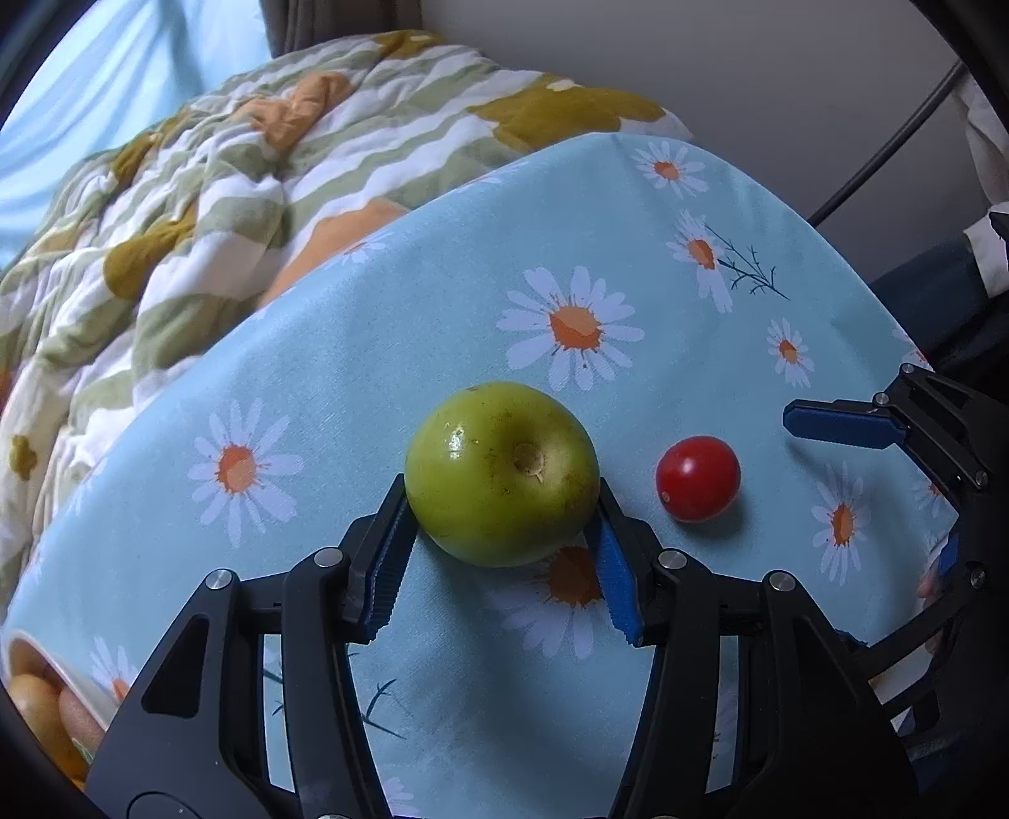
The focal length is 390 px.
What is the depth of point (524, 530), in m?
0.085
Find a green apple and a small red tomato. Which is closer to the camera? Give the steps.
Green apple: at (502, 467), depth ≈ 8.6 cm
Small red tomato: at (699, 470), depth ≈ 11.5 cm
Depths: 8.6 < 11.5
Closer to the camera: green apple
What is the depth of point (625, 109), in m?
0.364
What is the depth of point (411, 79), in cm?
51.7
